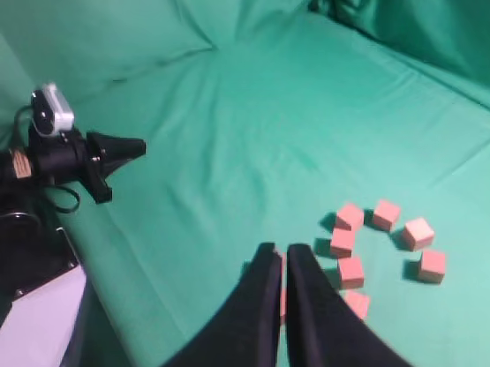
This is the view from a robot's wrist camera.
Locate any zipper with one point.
Not visible.
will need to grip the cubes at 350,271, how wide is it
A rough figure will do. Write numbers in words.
Thirty-one millimetres.
